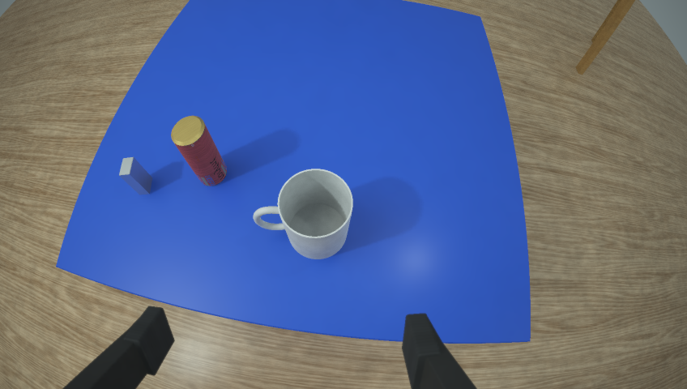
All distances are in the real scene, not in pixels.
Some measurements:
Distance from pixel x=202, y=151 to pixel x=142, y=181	16 cm
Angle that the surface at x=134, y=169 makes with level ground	89 degrees
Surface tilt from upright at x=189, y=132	90 degrees
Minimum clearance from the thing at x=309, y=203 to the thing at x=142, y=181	23 cm
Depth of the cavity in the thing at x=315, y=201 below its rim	11 cm
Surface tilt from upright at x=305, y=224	90 degrees
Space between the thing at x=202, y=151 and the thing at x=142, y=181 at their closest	10 cm
